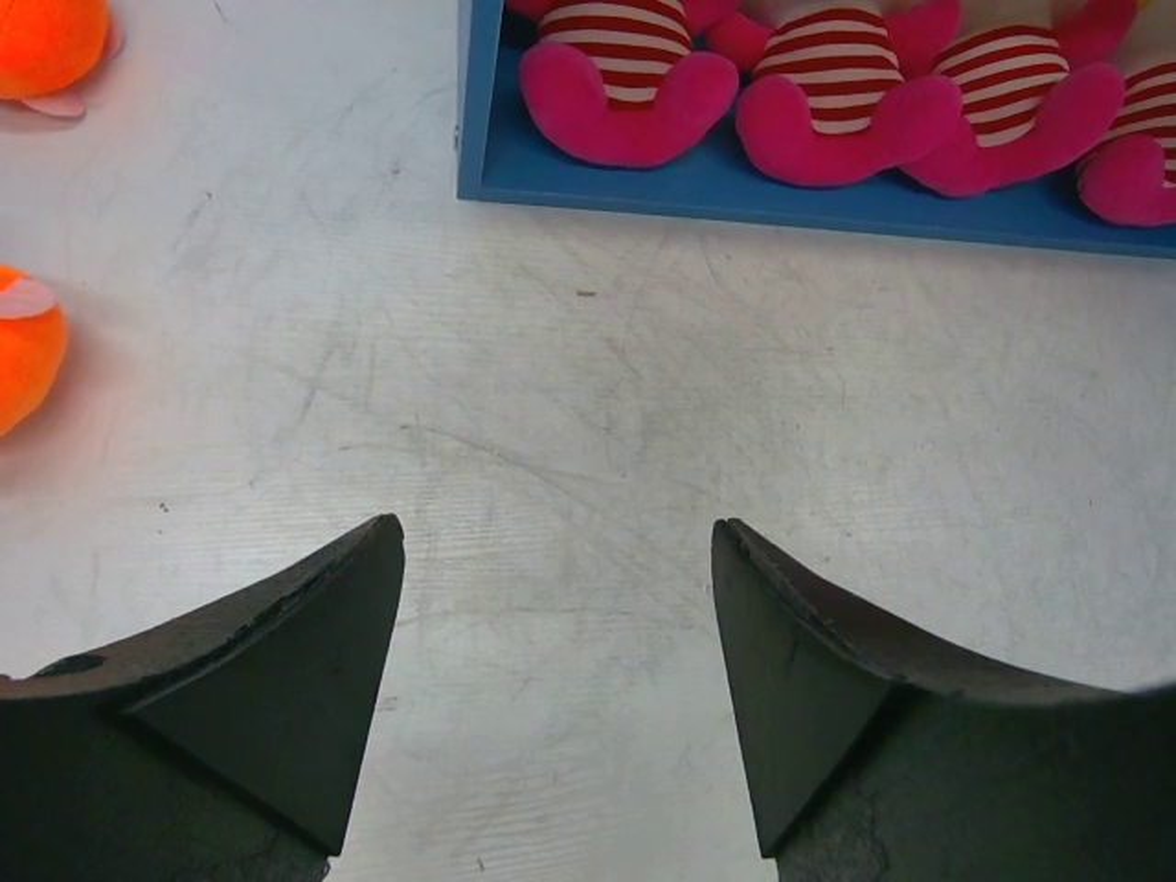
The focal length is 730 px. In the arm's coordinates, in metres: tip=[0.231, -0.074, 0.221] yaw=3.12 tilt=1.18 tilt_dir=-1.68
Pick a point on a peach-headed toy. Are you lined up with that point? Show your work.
Peach-headed toy: pixel (33, 331)
Spot straight below the gripper: (483, 605)
Gap right in the image ≈ -0.196 m
Gap up in the image ≈ 0.103 m
Image right, in the arm's axes = (cos(yaw), sin(yaw)) = (cos(3.12), sin(3.12)) = (-1.000, 0.022)
Image up, in the arm's axes = (-sin(yaw), cos(yaw)) = (-0.022, -1.000)
Move = gap right * image right + gap up * image up = -0.196 * (-1.000, 0.022) + 0.103 * (-0.022, -1.000) = (0.194, -0.107) m
Target = tip + move = (0.231, -0.074) + (0.194, -0.107) = (0.425, -0.181) m
Length of the move = sqrt(0.194^2 + (-0.107)^2) = 0.222 m
Lined up (within 0.02 m)? 0.222 >= 0.02, so no
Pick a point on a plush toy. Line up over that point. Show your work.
Plush toy: pixel (621, 92)
Spot straight below the gripper: (483, 605)
Gap right in the image ≈ 0.049 m
Gap up in the image ≈ 0.245 m
Image right, in the arm's axes = (cos(yaw), sin(yaw)) = (cos(3.12), sin(3.12)) = (-1.000, 0.022)
Image up, in the arm's axes = (-sin(yaw), cos(yaw)) = (-0.022, -1.000)
Move = gap right * image right + gap up * image up = 0.049 * (-1.000, 0.022) + 0.245 * (-0.022, -1.000) = (-0.054, -0.244) m
Target = tip + move = (0.231, -0.074) + (-0.054, -0.244) = (0.177, -0.318) m
Length of the move = sqrt((-0.054)^2 + (-0.244)^2) = 0.250 m
Already lined up (within 0.02 m)? 0.250 >= 0.02, so no
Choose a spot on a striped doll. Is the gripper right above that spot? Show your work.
Striped doll: pixel (1042, 96)
Spot straight below the gripper: (483, 605)
Gap right in the image ≈ 0.281 m
Gap up in the image ≈ 0.273 m
Image right, in the arm's axes = (cos(yaw), sin(yaw)) = (cos(3.12), sin(3.12)) = (-1.000, 0.022)
Image up, in the arm's axes = (-sin(yaw), cos(yaw)) = (-0.022, -1.000)
Move = gap right * image right + gap up * image up = 0.281 * (-1.000, 0.022) + 0.273 * (-0.022, -1.000) = (-0.287, -0.267) m
Target = tip + move = (0.231, -0.074) + (-0.287, -0.267) = (-0.056, -0.341) m
Length of the move = sqrt((-0.287)^2 + (-0.267)^2) = 0.392 m
Lined up (within 0.02 m)? 0.392 >= 0.02, so no
